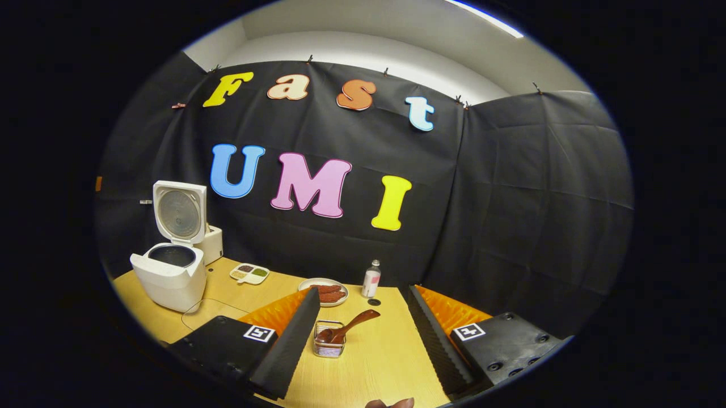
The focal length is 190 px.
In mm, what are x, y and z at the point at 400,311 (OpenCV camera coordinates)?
(136, 439, 561)

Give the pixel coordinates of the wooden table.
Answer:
[380,362]

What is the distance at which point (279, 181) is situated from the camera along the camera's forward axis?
80.7 cm

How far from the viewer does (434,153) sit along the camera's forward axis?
92.6 centimetres

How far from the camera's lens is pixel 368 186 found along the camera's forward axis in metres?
0.872

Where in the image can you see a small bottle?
(371, 279)

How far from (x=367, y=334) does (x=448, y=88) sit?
5.872 feet

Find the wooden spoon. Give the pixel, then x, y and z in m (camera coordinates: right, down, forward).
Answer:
(366, 316), at (0.006, 0.264, 0.324)

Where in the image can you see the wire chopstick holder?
[329,343]

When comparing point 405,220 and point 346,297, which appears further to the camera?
point 405,220

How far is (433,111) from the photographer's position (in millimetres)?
919

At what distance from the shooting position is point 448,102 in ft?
3.112

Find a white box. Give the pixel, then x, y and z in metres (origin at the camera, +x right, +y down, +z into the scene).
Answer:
[211,245], at (-0.702, 0.199, 0.596)

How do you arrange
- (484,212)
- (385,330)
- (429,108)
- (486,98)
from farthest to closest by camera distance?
(486,98)
(429,108)
(484,212)
(385,330)

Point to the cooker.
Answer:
[167, 277]

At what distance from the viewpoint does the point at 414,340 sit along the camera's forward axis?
38.6cm

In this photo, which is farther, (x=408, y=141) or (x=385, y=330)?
(x=408, y=141)

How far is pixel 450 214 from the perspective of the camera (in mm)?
915

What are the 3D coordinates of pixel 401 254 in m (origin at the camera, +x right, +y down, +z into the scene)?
(0.199, 0.285, 0.926)

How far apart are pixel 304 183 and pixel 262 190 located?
220 millimetres

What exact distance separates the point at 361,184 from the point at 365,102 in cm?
52.3

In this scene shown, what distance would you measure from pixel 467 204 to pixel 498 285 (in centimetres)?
50.3

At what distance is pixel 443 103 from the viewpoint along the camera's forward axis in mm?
939
